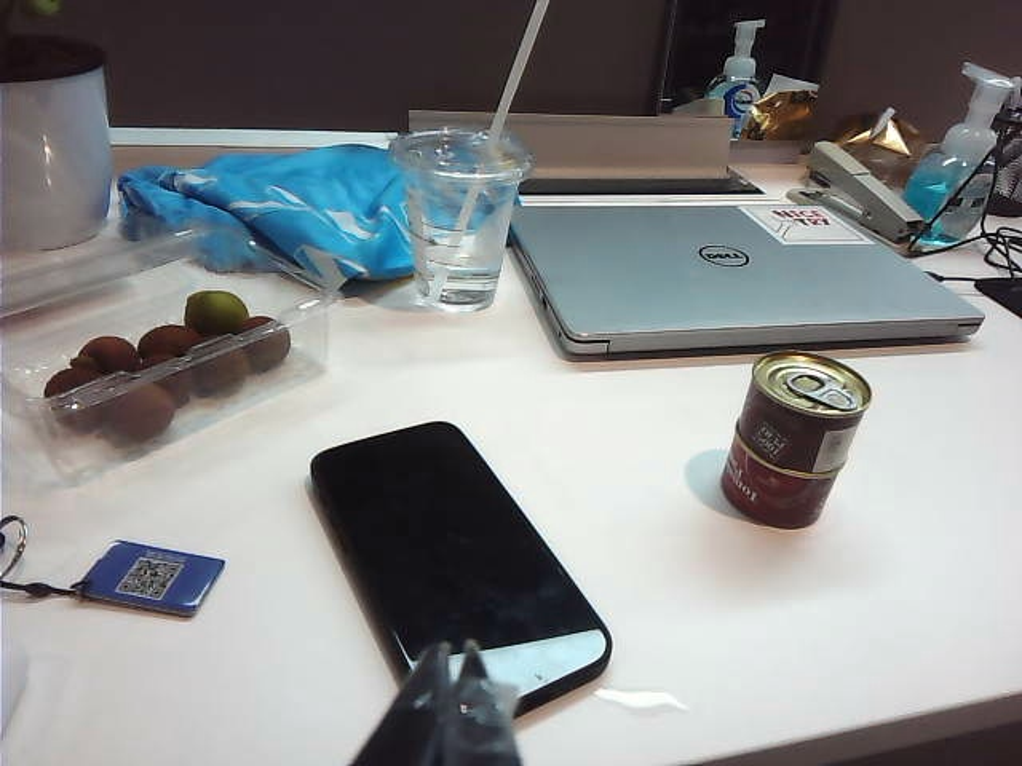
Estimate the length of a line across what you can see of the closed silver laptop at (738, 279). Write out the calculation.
Real size ≈ 32.4 cm
Edge pixels: (525, 277), (932, 282)
Size in pixels = √((932 − 525)² + (282 − 277)²) = 407 px
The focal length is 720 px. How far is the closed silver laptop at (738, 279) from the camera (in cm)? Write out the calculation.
Distance = focal length × real size ÷ size in pixels = 720 × 32.4 ÷ 407 = 57.3 cm
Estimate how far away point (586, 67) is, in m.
0.80
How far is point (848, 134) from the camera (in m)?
0.83
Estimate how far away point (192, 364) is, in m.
0.35
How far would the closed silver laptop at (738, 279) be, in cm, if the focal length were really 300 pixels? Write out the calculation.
Distance = focal length × real size ÷ size in pixels = 300 × 32.4 ÷ 407 = 23.9 cm
